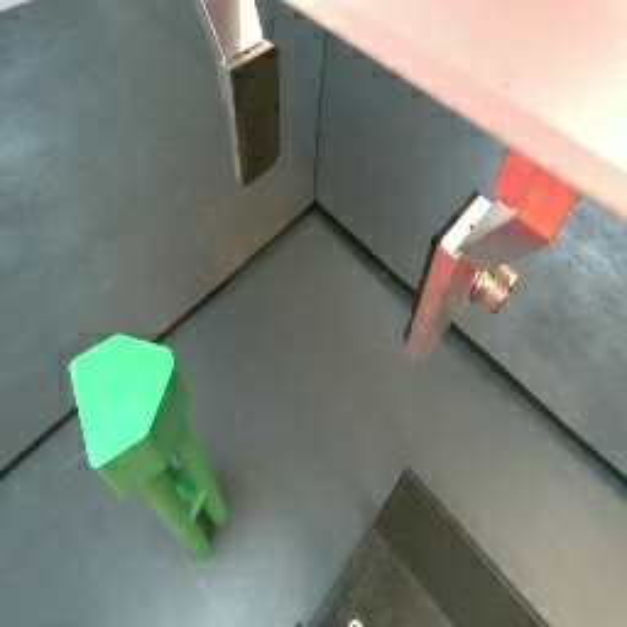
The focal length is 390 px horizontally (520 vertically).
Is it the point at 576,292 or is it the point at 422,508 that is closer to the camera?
the point at 422,508

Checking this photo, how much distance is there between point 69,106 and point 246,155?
219mm

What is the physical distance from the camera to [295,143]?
0.384 m

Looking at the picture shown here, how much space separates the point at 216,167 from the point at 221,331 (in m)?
0.112

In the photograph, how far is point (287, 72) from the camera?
1.187 ft

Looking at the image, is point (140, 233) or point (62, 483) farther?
point (140, 233)

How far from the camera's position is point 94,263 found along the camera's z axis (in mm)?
301

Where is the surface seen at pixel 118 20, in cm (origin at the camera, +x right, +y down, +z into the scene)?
(-14.6, -17.2, 29.5)

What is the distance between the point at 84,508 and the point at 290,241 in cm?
24.5

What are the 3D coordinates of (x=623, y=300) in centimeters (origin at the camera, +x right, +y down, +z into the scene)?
(22.4, -0.9, 26.8)

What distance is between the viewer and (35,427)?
0.285 m

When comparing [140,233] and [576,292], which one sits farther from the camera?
[140,233]

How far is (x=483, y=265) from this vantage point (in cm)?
10.3

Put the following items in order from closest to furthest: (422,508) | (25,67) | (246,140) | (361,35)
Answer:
(361,35)
(246,140)
(422,508)
(25,67)

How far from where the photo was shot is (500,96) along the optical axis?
65 mm

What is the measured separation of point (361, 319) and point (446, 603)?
176 millimetres

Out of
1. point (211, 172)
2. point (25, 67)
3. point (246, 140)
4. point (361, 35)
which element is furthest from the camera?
point (211, 172)

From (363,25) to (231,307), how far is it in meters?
0.290

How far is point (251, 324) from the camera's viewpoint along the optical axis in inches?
13.55

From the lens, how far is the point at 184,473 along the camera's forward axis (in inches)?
9.04

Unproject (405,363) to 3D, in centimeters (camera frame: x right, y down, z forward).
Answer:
(8.4, 3.0, 32.6)

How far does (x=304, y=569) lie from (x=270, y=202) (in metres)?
0.248

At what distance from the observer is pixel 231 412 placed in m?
0.305
